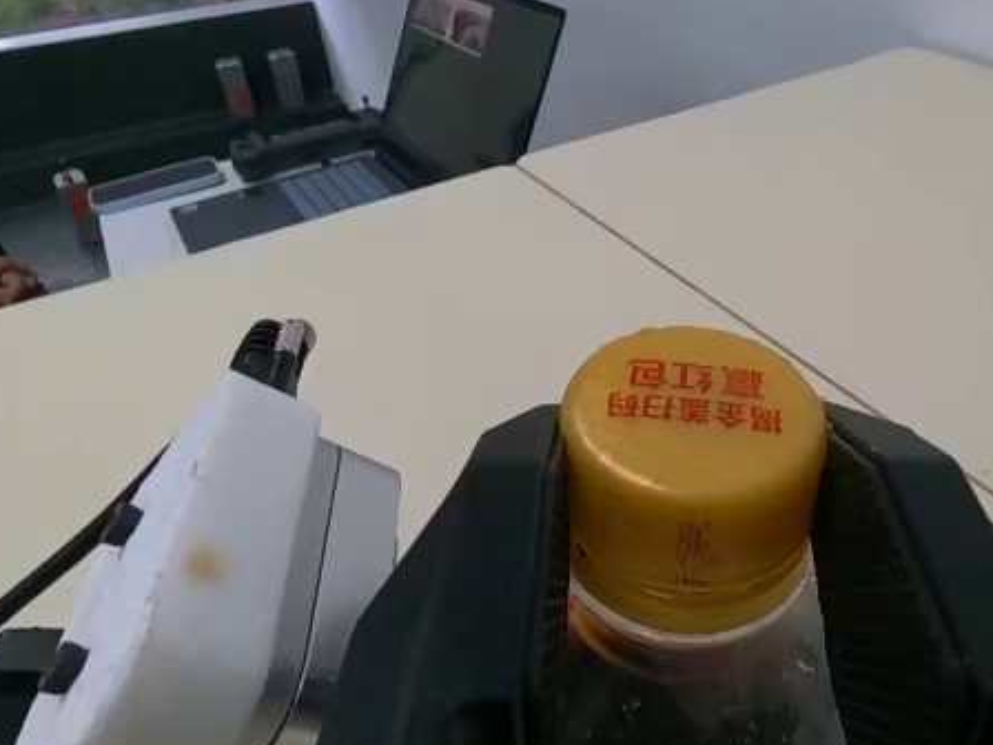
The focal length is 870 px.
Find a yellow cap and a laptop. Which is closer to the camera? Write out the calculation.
Yellow cap: at (690, 426), depth ≈ 8.6 cm
Laptop: at (479, 43), depth ≈ 89.2 cm
Depths: 8.6 < 89.2
Closer to the camera: yellow cap
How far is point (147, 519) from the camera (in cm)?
10.3
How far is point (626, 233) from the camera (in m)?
0.525
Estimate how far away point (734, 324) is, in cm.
43.4
